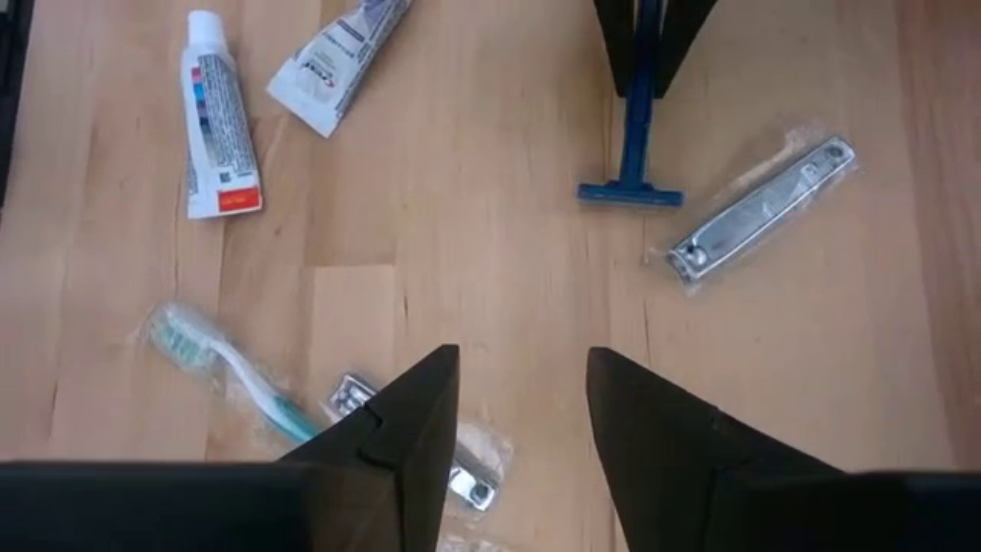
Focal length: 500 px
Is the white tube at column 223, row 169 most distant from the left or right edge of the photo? right
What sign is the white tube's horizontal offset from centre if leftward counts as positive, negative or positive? positive
